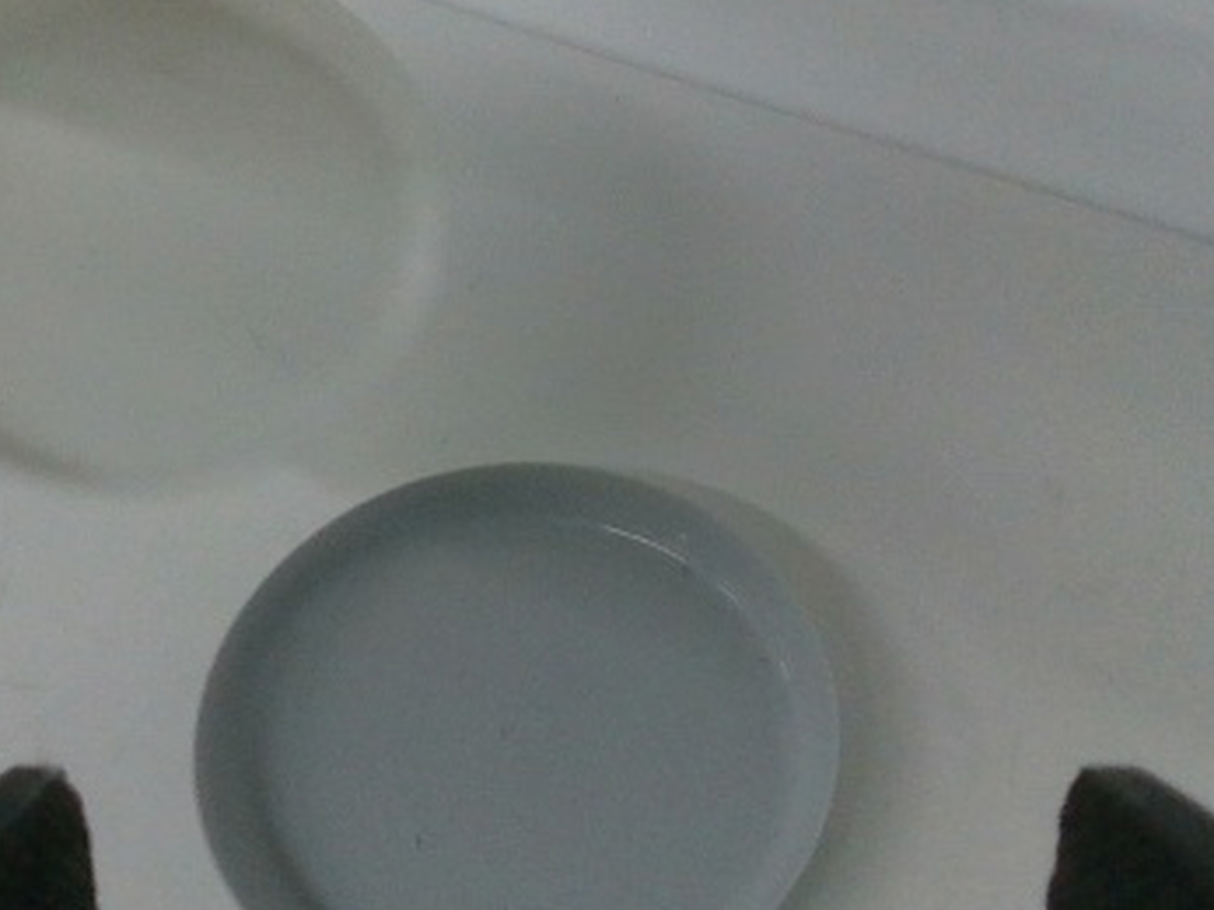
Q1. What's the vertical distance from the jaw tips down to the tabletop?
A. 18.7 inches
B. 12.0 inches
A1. B

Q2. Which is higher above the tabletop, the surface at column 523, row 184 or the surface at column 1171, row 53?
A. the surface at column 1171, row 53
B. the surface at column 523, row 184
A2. A

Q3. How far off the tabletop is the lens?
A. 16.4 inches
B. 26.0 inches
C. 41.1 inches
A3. A

